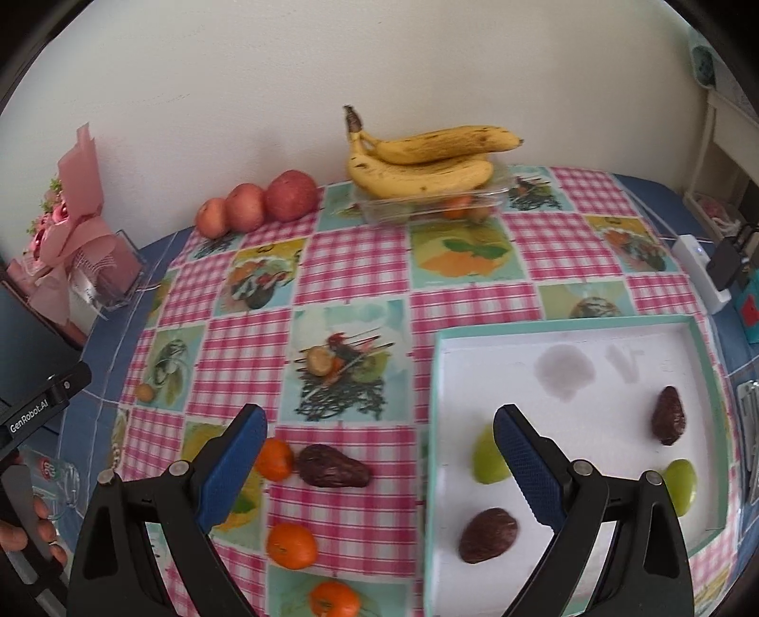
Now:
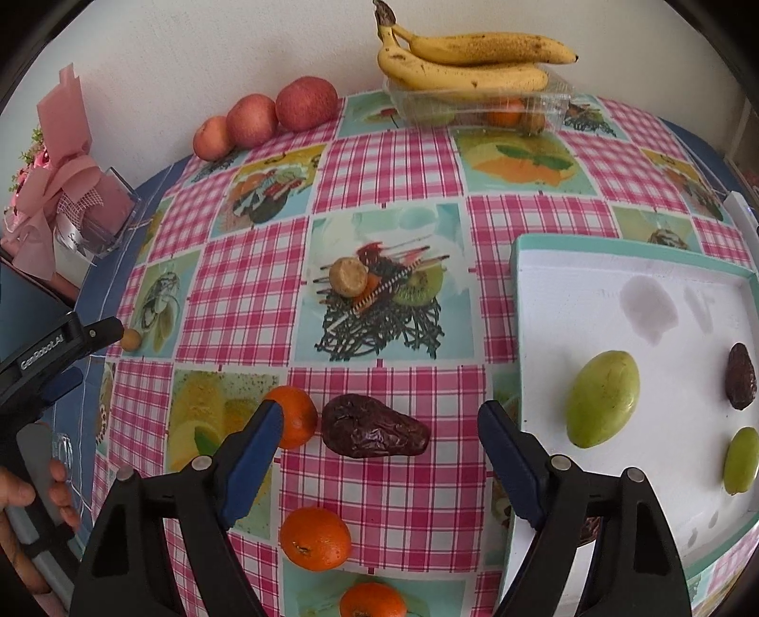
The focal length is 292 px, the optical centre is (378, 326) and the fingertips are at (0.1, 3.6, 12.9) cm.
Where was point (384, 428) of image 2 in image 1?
[339, 467]
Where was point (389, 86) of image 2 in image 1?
[356, 189]
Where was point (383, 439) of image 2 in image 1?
[338, 474]
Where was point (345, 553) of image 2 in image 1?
[313, 556]
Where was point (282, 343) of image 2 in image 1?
[271, 407]
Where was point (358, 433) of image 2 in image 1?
[321, 470]
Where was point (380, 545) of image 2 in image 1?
[341, 554]
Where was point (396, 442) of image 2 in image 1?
[348, 477]
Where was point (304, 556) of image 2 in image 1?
[281, 554]
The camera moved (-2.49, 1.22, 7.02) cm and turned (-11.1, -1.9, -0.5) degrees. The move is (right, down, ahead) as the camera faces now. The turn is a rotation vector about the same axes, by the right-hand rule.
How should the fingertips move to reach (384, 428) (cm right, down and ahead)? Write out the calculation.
In image 1: (339, 467)
Lens distortion: too large to triangulate
Estimated depth ≈ 13.5 cm
Right of the camera ≈ 0.3 cm
Down from the camera ≈ 4.9 cm
Offset = (right, down, depth) - fingertips = (0.3, 4.9, 13.5) - (0.1, 3.6, 12.9) = (0.2, 1.3, 0.6) cm
Would the fingertips close on that exact spot? maybe
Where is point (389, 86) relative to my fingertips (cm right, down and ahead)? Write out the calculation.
In image 1: (356, 189)
Lens distortion: too large to triangulate
Estimated depth ≈ 20.0 cm
Right of the camera ≈ 1.0 cm
Down from the camera ≈ -22.0 cm
Offset = (right, down, depth) - fingertips = (1.0, -22.0, 20.0) - (0.1, 3.6, 12.9) = (0.9, -25.6, 7.1) cm
Would the fingertips close on that exact spot? no
